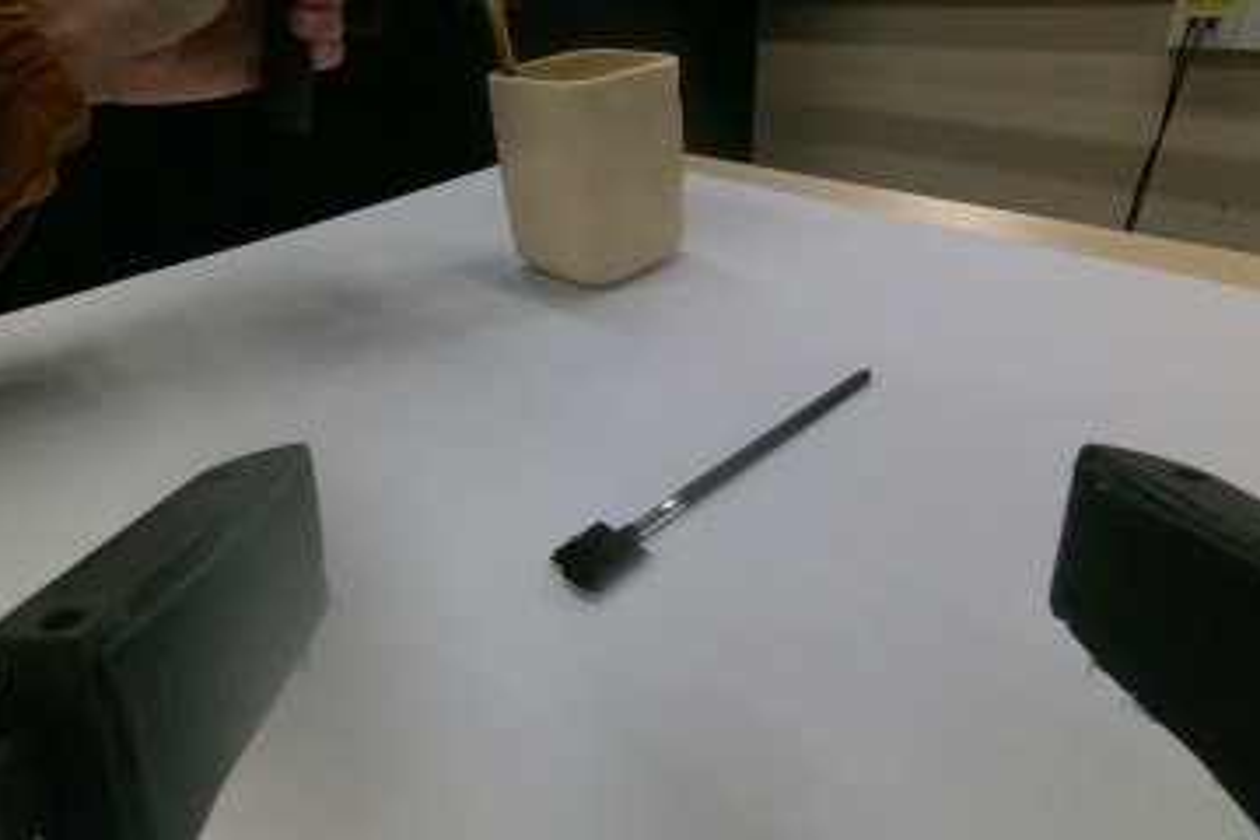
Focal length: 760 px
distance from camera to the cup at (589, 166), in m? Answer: 0.380 m
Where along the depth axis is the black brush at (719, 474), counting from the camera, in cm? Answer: 27.5 cm
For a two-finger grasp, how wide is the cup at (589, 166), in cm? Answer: 9.8 cm
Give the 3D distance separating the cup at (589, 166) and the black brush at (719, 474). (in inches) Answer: 7.4 in
